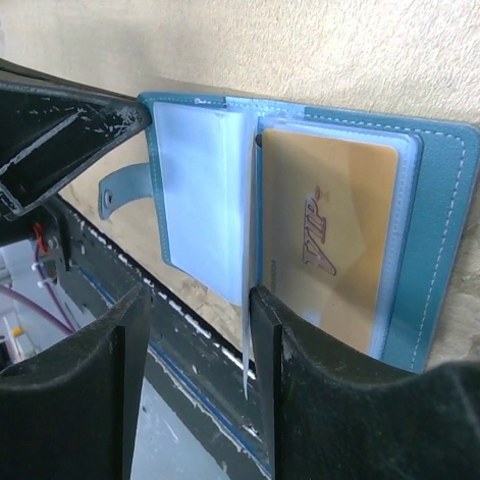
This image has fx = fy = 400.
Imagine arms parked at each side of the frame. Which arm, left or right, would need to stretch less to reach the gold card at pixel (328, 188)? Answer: Right.
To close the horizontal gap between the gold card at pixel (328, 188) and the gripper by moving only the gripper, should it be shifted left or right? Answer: Right.
